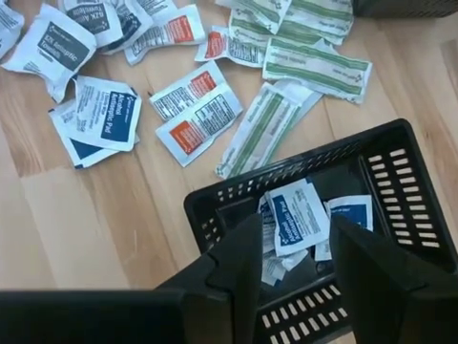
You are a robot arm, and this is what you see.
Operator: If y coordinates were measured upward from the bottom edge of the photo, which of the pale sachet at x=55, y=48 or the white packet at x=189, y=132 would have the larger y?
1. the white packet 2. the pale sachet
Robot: 2
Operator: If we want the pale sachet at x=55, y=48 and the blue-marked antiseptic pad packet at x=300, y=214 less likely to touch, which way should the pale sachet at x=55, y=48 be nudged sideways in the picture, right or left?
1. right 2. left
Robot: 2
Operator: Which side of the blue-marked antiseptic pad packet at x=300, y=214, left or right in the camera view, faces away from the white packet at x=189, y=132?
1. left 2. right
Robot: 2
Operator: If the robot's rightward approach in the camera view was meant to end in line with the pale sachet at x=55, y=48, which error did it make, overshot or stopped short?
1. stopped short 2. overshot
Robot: 2
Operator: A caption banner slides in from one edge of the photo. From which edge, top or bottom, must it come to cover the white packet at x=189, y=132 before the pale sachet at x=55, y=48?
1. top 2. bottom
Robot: 2
